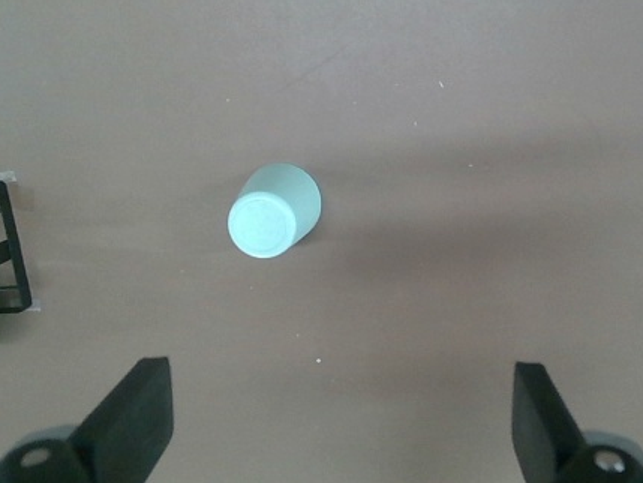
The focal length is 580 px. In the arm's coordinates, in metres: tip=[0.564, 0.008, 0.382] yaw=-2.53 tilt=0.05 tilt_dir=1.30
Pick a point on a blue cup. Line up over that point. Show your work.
Blue cup: at (278, 207)
Spot straight below the gripper: (385, 167)
Error right in the picture ≈ -0.084 m
Error up in the picture ≈ -0.018 m
Picture right, in the arm's axes = (cos(yaw), sin(yaw)) = (cos(-2.53), sin(-2.53)) = (-0.819, -0.574)
Picture up, in the arm's axes = (-sin(yaw), cos(yaw)) = (0.574, -0.819)
Move = error right × picture right + error up × picture up = -0.084 × (-0.819, -0.574) + (-0.018) × (0.574, -0.819) = (0.058, 0.063) m
Target = tip + move = (0.564, 0.008) + (0.058, 0.063) = (0.622, 0.071) m
Length of the move = √(0.058² + 0.063²) = 0.086 m
Lined up already (within 0.02 m)? 0.086 ≥ 0.02, so no
